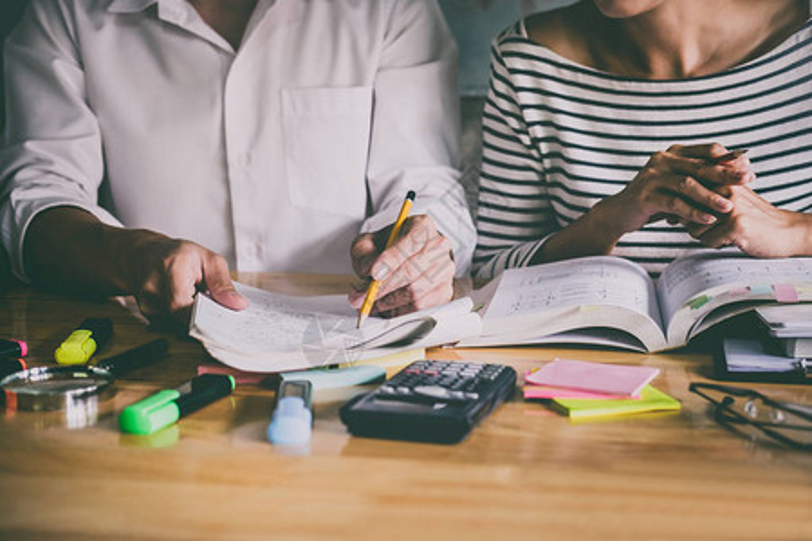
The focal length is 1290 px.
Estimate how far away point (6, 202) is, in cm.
158.0
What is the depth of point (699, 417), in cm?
101.3
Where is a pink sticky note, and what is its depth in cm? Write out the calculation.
Location: (594, 377)
Endpoints: (527, 375), (652, 379)
Apparent span = sqrt((652 - 527)**2 + (379 - 375)**2) = 125 px
Real span ~ 10.3 cm
Depth = focal length * real span / apparent span = 1290 * 10.3 / 125 = 106.3 cm
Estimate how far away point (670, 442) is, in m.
0.963
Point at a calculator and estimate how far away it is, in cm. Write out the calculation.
Location: (430, 401)
Endpoints: (341, 421), (515, 381)
Apparent span = sqrt((515 - 341)**2 + (421 - 381)**2) = 179 px
Real span ~ 13.6 cm
Depth = focal length * real span / apparent span = 1290 * 13.6 / 179 = 98.0 cm
